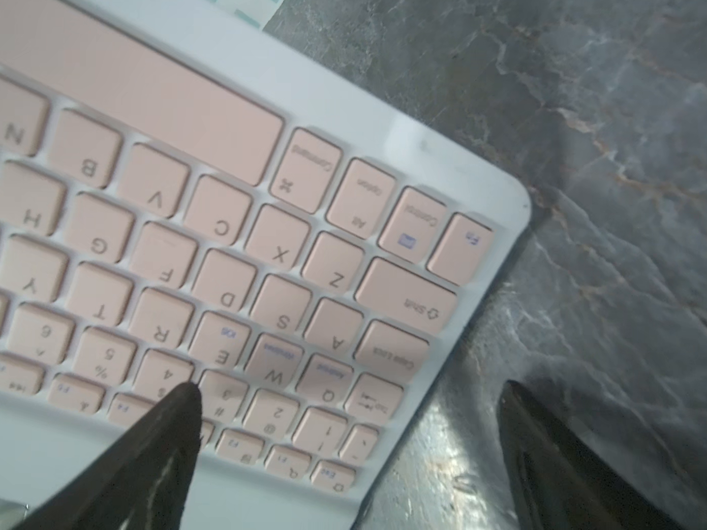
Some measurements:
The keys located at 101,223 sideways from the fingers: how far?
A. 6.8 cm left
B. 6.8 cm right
A
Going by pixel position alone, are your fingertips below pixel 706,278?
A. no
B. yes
B
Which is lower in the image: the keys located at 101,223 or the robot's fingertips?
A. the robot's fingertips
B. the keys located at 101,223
A
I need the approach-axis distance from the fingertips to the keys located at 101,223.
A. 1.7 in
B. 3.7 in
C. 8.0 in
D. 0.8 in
D
